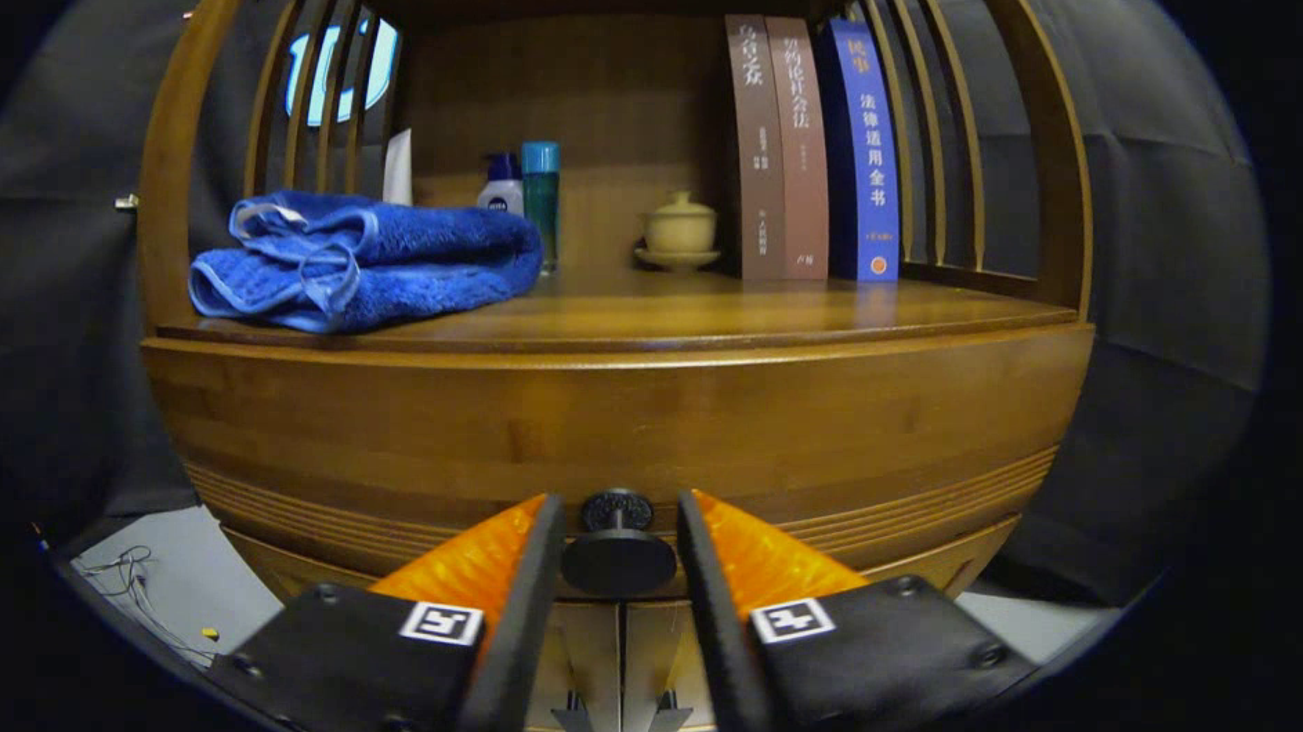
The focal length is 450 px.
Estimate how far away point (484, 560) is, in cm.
9.6
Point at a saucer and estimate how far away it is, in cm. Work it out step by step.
Location: (674, 260)
Edges: (640, 258), (711, 261)
Span in the image = √((711 − 640)² + (261 − 258)²) = 71 px
Real span ≈ 6.9 cm
Depth = focal length × real span ÷ span in the image = 450 × 6.9 ÷ 71 = 43.7 cm
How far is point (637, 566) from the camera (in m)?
0.119
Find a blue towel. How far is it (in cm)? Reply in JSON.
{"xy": [393, 278], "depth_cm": 18.4}
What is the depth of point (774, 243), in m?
0.348
